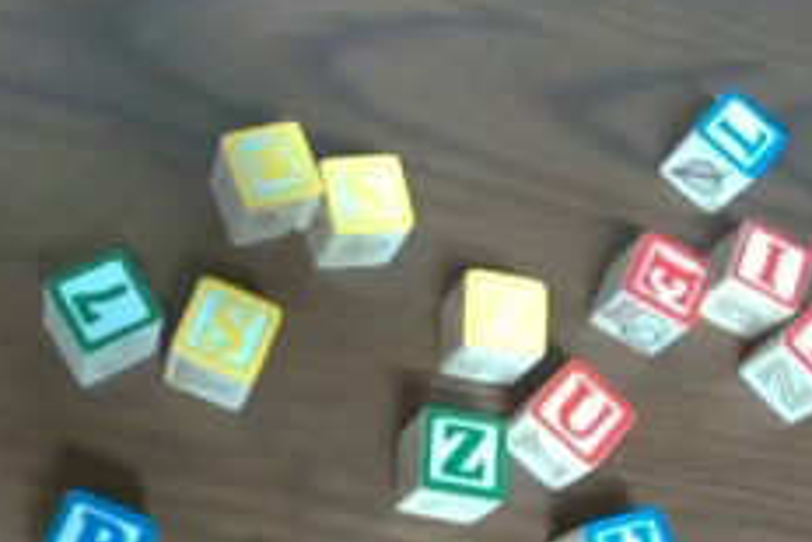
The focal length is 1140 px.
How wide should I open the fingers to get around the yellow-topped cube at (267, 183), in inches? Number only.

1.5

